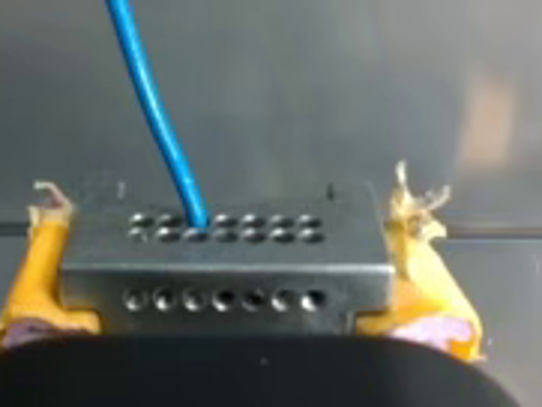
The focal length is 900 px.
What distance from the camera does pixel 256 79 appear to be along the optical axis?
249mm

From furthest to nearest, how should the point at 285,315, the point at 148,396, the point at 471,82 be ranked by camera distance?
1. the point at 471,82
2. the point at 285,315
3. the point at 148,396

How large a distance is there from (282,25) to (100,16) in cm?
4.9

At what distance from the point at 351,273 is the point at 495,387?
0.028 metres

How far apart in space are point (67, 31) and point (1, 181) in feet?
0.161

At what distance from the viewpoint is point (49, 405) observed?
0.080 meters

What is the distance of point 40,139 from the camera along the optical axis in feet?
0.837

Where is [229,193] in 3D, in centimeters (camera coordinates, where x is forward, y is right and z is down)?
(25.9, -1.2, -0.3)

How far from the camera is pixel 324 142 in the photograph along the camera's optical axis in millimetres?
249

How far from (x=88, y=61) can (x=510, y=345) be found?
0.457 ft

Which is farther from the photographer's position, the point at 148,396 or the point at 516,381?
the point at 516,381

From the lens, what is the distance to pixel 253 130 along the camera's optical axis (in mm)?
253

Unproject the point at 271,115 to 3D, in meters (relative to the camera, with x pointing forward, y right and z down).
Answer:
(0.251, 0.000, -0.025)

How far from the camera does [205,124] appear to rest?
0.840 ft

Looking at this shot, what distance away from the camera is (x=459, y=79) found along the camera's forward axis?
0.773 feet

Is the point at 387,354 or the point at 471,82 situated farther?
the point at 471,82

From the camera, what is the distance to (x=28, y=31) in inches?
9.78

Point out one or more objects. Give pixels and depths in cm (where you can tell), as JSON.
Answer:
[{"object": "blue cable", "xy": [121, 13]}, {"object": "grey connector", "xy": [229, 270], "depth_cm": 11.3}]
